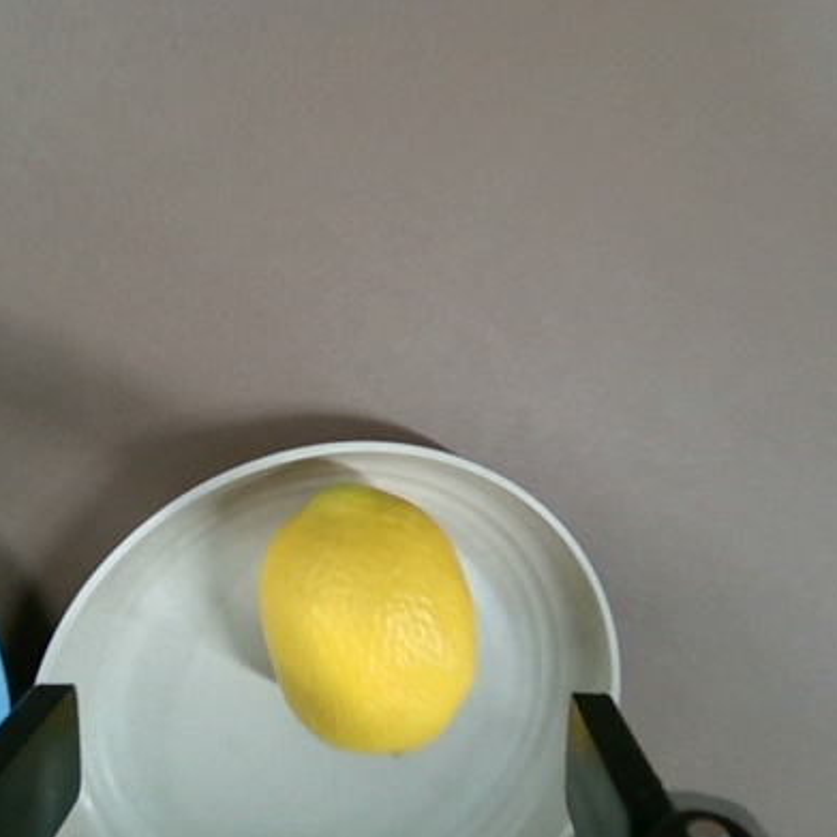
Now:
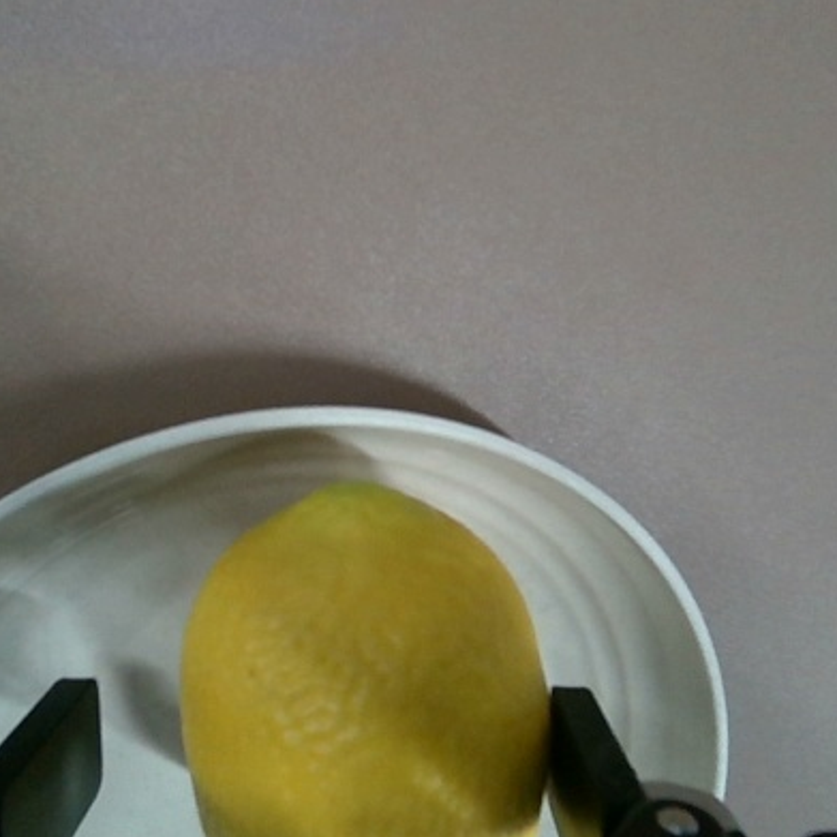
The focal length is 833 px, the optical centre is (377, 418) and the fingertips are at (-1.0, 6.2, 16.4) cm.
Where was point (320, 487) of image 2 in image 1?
[325, 492]
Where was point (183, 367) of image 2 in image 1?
[235, 430]
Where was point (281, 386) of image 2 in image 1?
[295, 434]
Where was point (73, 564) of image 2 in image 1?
[188, 555]
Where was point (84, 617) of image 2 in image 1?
[197, 586]
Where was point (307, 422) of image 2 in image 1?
[315, 454]
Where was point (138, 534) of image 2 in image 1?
[223, 533]
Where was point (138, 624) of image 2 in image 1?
[229, 588]
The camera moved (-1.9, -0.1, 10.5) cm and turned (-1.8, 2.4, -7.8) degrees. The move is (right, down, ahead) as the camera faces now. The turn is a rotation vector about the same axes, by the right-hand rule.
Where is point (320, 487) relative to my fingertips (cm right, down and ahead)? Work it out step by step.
Match in image 1: (325, 492)
Lens distortion: small
With the camera's turn undone = (325, 492) rotated by (1.8, -2.4, 7.8) degrees = (282, 456)
Disparity in x = 282 - 320 = -38 px
Pixels from centre = 282 - 377 = -95 px
Depth = (focal length * move right - pixels from centre * move ahead) / disparity = (833 * (-1.9) - (-95) * 10.5) / (-38) = (-1582.7 - (-997.5)) / (-38) = -585.2 / (-38) = 15.4 cm
Right of the camera = (x - centre x) * depth / focal length = (320 - 377) * 15.4 / 833 = -1.1 cm
Down from the camera = (y - centre y) * depth / focal length = (487 - 418) * 15.4 / 833 = 1.3 cm
From the fingertips = (right, down, depth) - fingertips = (-1.1, 1.3, 15.4) - (-1.0, 6.2, 16.4) = (-0.1, -4.9, -1.0) cm
Would the fingertips close on that exact spot? no
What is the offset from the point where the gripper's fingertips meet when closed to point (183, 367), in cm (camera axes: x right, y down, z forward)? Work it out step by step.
Match in image 1: (235, 430)
Lens distortion: small
With the camera's turn undone = (235, 430) rotated by (1.8, -2.4, 7.8) degrees = (200, 382)
Disparity in x = 200 - 183 = 17 px
Pixels from centre = 200 - 377 = -177 px
Depth = (focal length * move right - pixels from centre * move ahead) / disparity = (833 * (-1.9) - (-177) * 10.5) / 17 = (-1582.7 - (-1858.5)) / 17 = 275.8 / 17 = 16.2 cm
Right of the camera = (x - centre x) * depth / focal length = (183 - 377) * 16.2 / 833 = -3.8 cm
Down from the camera = (y - centre y) * depth / focal length = (367 - 418) * 16.2 / 833 = -1.0 cm
From the fingertips = (right, down, depth) - fingertips = (-3.8, -1.0, 16.2) - (-1.0, 6.2, 16.4) = (-2.8, -7.2, -0.2) cm
Would the fingertips close on that exact spot? no
